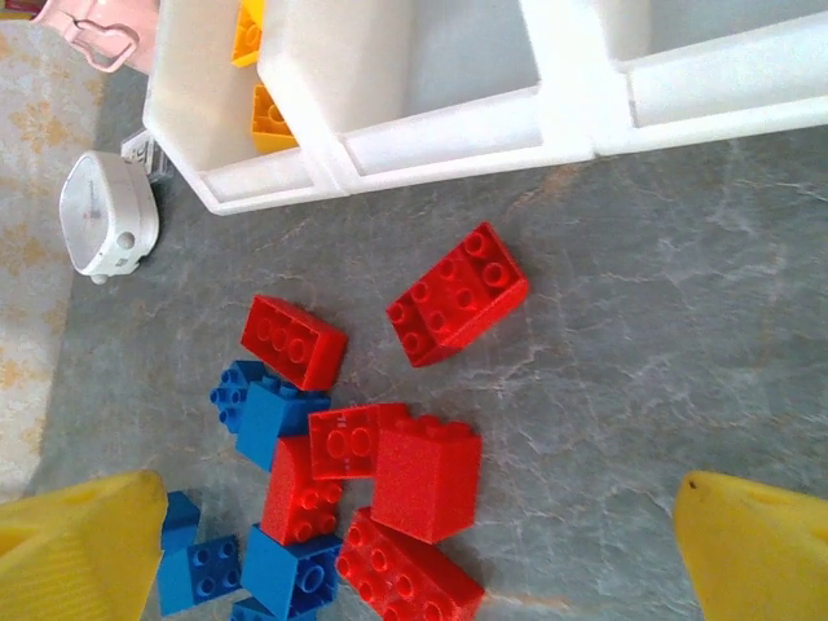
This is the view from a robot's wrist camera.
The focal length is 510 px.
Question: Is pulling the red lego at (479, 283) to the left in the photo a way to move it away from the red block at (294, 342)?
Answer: no

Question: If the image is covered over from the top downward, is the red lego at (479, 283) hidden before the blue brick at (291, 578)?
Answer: yes

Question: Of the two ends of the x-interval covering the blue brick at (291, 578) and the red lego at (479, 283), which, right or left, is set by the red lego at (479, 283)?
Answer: right

